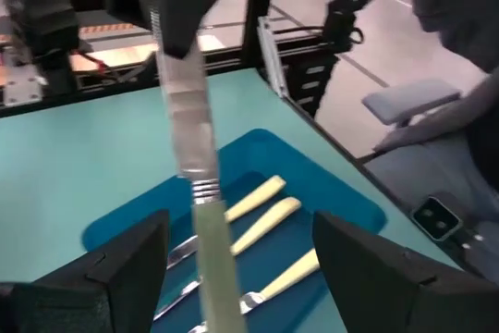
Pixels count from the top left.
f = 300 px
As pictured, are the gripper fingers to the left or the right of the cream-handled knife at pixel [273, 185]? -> left
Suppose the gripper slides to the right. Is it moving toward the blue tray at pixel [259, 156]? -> yes
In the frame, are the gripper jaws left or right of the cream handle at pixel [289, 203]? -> left
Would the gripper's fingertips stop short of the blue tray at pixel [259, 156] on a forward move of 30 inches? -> no
